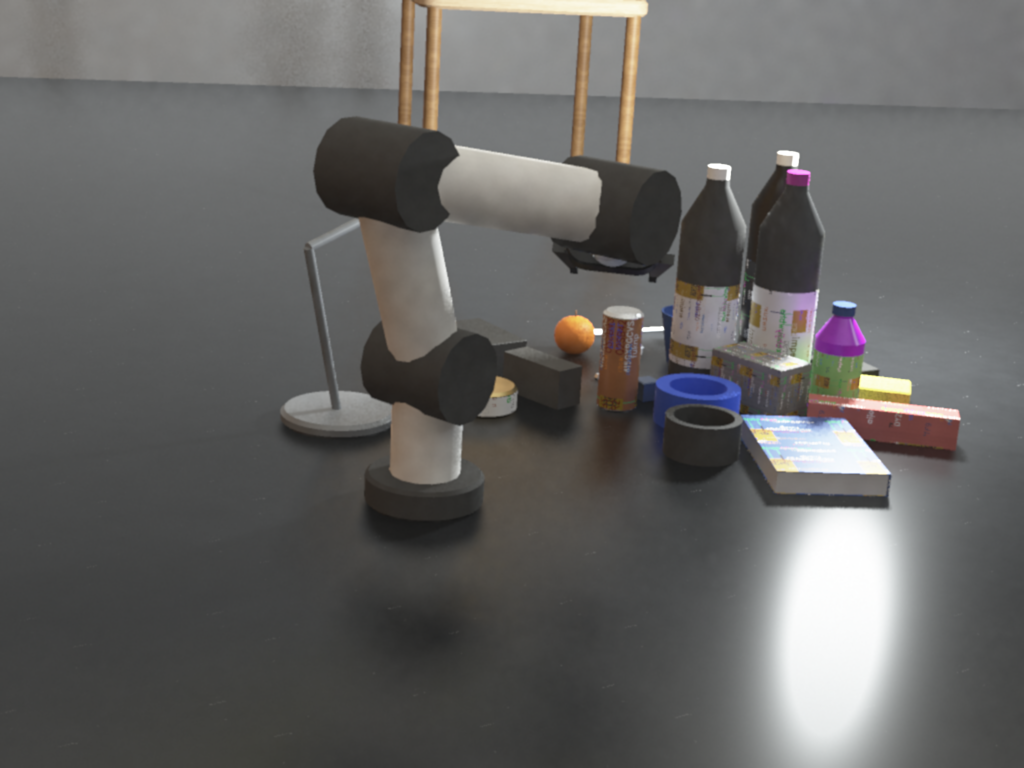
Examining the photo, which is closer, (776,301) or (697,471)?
(697,471)

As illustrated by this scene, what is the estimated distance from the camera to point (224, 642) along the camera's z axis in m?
1.397

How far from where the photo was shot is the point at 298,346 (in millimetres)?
2278

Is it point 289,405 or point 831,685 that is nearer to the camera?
point 831,685

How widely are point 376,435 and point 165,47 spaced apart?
3301 mm

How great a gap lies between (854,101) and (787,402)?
3557mm

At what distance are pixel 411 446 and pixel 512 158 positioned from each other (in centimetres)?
32.7

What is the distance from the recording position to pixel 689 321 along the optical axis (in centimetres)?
213.5

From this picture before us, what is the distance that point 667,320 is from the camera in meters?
2.271

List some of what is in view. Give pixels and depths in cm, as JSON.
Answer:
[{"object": "block", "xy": [543, 377], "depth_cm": 207.8}, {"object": "box", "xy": [764, 379], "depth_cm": 206.0}]

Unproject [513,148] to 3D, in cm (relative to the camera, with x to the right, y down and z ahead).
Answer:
(0.4, -61.3, 408.3)

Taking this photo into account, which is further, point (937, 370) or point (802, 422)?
point (937, 370)

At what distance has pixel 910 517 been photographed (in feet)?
5.825

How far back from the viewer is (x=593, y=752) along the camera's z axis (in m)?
1.255

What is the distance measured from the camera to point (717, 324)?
6.988 ft

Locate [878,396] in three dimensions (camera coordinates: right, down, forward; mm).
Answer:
(501, 17, 2147)

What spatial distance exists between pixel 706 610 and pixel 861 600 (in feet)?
0.539

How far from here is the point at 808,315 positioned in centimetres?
212.5
